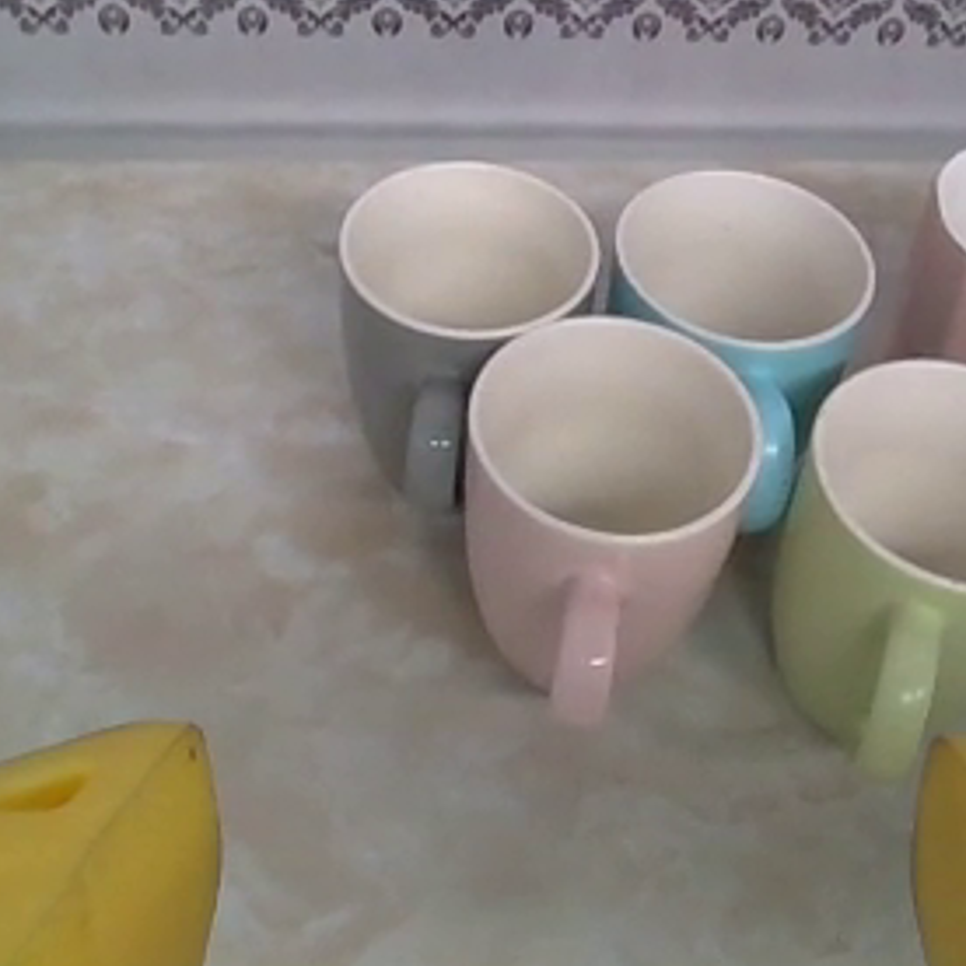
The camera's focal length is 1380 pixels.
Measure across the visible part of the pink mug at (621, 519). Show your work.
True size ≈ 7.4 cm
Edge pixels: (467, 519), (740, 519)
Size in pixels = 740 - 467 = 273 px
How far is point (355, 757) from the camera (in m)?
0.408
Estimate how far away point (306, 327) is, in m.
0.536
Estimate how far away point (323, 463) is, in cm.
48.8
